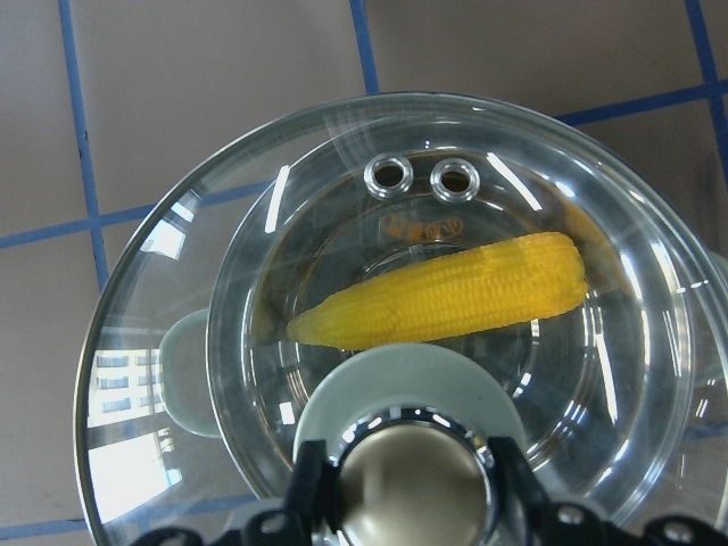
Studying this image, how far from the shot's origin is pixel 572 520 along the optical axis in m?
0.108

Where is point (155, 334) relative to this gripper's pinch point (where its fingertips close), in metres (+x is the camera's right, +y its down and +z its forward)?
(-0.099, -0.033, 0.056)

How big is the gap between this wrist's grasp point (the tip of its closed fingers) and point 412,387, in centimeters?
2.4

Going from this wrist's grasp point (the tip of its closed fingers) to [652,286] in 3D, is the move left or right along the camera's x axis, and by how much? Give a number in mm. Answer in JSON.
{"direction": "right", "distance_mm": 106}

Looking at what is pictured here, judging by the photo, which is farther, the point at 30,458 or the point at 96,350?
the point at 30,458

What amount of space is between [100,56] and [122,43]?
21mm

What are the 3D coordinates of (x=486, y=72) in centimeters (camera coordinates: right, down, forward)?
(8.7, -14.9, 39.6)

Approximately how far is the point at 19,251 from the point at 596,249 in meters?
0.445

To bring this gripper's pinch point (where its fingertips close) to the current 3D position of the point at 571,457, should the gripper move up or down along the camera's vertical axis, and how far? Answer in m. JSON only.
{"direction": "down", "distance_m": 0.037}

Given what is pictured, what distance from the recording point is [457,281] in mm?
296

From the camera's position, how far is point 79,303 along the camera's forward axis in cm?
43.1

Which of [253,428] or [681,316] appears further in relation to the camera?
[253,428]

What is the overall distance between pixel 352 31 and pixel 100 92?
215 mm

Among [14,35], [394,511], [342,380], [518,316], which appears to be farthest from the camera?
[14,35]

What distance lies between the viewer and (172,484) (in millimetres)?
222

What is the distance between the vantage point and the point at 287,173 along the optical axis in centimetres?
21.5

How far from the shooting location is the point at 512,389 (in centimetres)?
31.1

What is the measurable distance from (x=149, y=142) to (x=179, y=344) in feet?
0.859

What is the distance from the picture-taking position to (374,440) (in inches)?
5.56

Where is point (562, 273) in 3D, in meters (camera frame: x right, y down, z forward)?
(0.105, 0.002, 0.288)

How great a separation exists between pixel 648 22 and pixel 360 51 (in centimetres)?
21.4

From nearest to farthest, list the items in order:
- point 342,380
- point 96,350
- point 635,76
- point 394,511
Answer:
point 394,511
point 342,380
point 96,350
point 635,76

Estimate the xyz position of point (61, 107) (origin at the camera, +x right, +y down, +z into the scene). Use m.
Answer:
(-0.260, -0.136, 0.440)

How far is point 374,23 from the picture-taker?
40.9 cm

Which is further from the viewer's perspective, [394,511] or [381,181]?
[381,181]

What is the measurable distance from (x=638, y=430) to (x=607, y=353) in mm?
38

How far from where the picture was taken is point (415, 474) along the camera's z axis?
0.138 m
